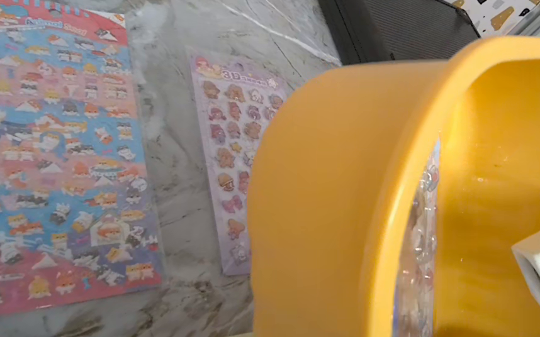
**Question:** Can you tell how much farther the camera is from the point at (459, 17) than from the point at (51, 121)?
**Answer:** 30.9 cm

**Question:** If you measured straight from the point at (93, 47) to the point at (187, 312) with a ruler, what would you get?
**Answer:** 19.7 cm

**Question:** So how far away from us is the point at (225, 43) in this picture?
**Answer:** 42.3 cm

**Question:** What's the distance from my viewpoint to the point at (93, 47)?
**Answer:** 35.2 cm

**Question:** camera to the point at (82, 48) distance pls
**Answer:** 34.8 cm

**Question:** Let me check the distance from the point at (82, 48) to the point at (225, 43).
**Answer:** 12.2 cm

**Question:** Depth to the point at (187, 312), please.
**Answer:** 28.8 cm

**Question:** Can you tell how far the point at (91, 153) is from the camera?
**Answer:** 31.1 cm

